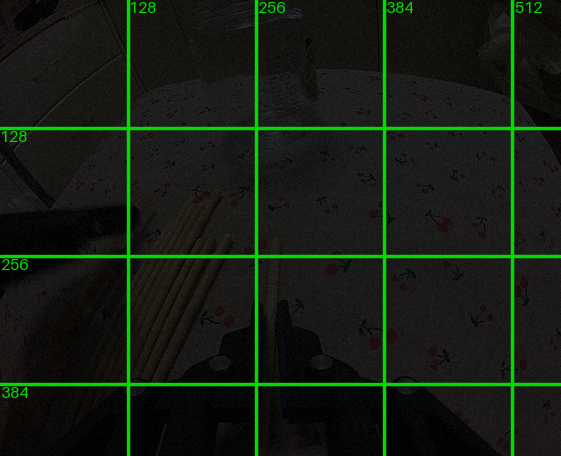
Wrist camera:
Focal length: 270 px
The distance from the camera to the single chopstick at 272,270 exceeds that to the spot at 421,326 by 2.9 centimeters.
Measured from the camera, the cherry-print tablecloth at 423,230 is 14.2 centimeters away.
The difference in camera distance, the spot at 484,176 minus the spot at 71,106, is -65.6 centimeters.
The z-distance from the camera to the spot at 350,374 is 6.9 centimeters.
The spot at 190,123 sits 25.5 centimeters from the camera.
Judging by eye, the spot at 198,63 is 15.6 centimeters from the camera.
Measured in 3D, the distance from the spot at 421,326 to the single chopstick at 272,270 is 8.1 centimeters.
